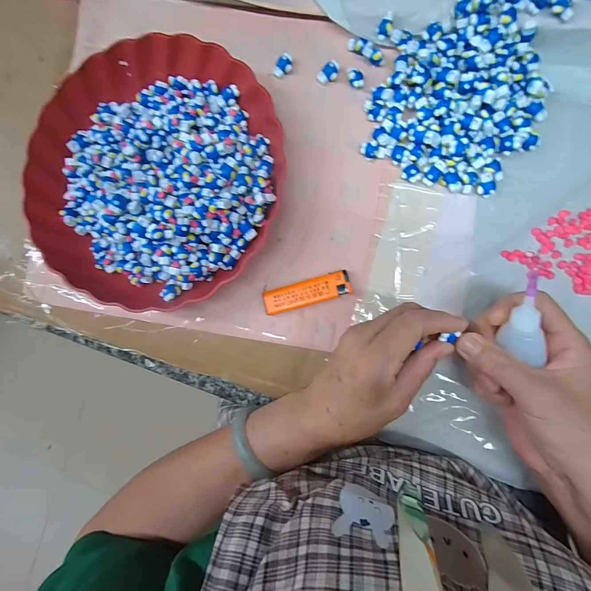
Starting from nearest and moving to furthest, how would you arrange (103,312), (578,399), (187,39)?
(578,399)
(187,39)
(103,312)

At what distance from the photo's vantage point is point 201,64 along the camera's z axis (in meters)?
0.307

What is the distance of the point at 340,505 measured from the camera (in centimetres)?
19.6

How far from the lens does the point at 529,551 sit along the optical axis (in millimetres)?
193

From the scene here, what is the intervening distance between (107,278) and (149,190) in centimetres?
10.3

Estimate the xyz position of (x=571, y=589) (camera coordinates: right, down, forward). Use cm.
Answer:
(14.7, 15.7, 17.7)

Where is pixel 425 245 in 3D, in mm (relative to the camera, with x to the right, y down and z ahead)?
(117, -45, 297)

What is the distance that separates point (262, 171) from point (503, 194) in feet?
0.701

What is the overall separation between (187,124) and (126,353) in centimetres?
23.6

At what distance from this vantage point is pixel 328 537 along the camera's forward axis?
0.177m

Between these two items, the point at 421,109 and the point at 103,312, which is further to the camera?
the point at 103,312

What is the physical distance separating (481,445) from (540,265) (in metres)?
0.160

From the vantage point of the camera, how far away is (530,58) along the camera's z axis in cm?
28.3

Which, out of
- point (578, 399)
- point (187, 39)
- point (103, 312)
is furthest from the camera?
point (103, 312)

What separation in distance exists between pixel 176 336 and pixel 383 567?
254mm

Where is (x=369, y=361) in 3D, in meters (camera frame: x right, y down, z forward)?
(0.048, 0.042, 0.213)

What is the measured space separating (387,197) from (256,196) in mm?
121

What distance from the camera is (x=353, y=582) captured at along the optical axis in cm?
15.6

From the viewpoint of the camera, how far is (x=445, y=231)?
296mm

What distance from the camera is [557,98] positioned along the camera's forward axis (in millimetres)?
279

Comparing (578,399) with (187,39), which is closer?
(578,399)

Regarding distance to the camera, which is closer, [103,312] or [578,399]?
[578,399]

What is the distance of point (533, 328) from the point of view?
0.220 metres
